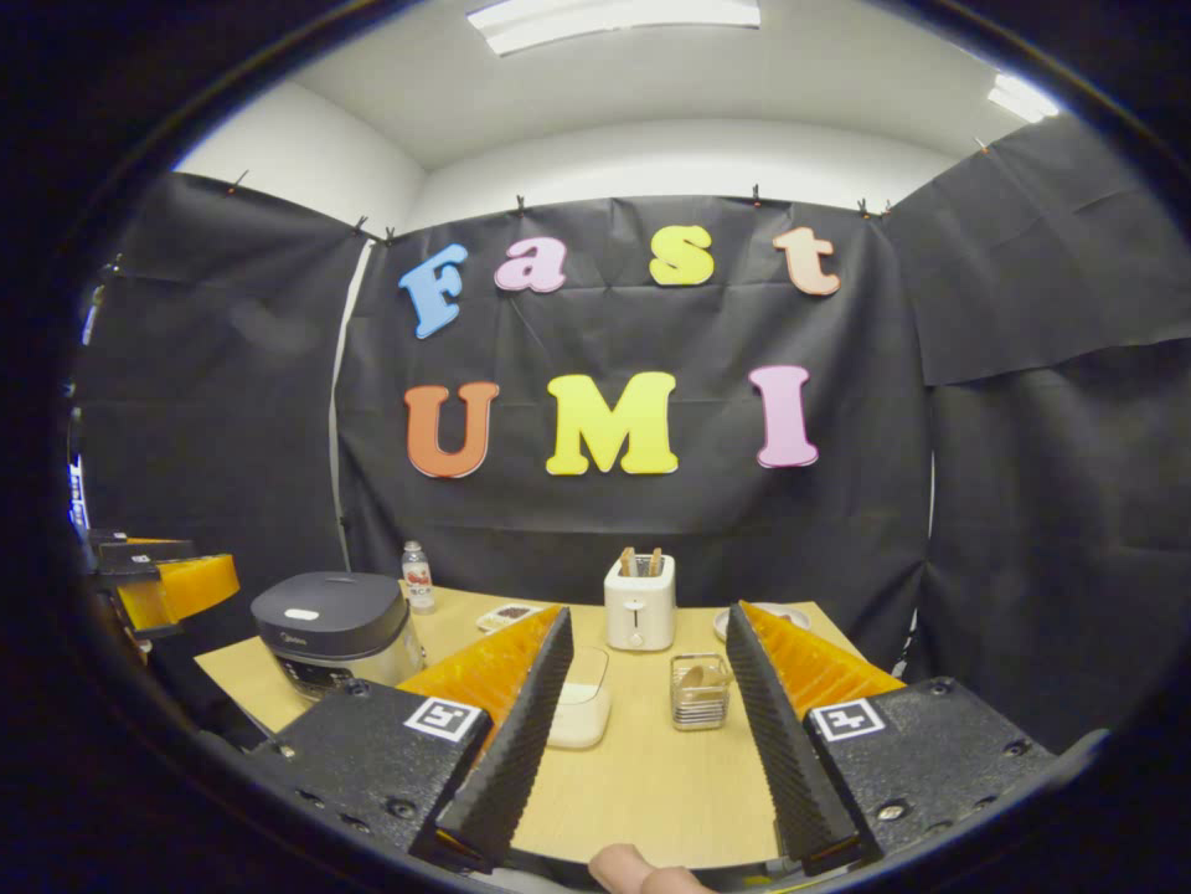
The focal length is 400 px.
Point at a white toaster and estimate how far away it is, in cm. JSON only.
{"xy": [639, 597], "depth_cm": 68.4}
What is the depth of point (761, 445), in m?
1.024
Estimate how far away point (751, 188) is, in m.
1.177
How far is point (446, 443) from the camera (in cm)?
107.4
